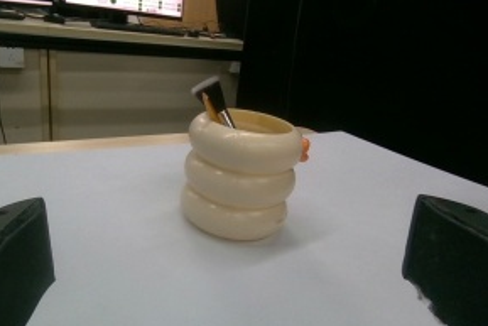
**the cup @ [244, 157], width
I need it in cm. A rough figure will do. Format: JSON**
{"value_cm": 10}

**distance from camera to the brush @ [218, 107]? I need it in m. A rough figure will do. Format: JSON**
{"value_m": 0.33}

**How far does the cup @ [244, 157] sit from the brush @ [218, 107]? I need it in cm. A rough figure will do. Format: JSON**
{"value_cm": 6}

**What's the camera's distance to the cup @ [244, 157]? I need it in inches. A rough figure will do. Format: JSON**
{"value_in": 11}

